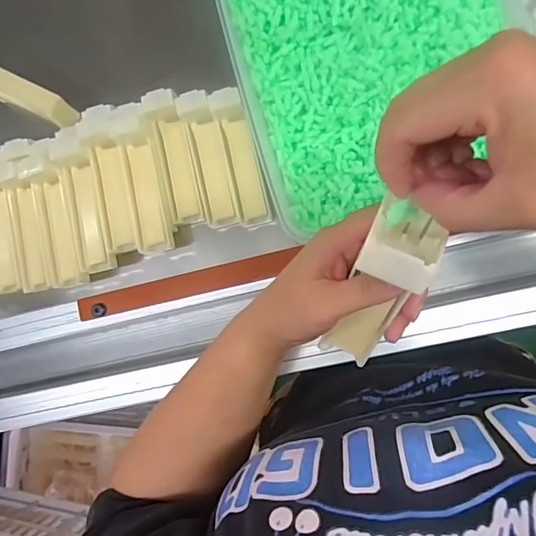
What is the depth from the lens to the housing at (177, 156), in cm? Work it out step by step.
Edge pixels: (156, 89), (195, 223)
Actual span parallel to the image plane ≈ 15.3 cm
Span in the image = sqrt((195 - 156)^2 + (223 - 89)^2) = 140 px
Focal length ≈ 470 px
Depth = focal length * actual span / span in the image = 470 * 15.3 / 140 = 51.4 cm
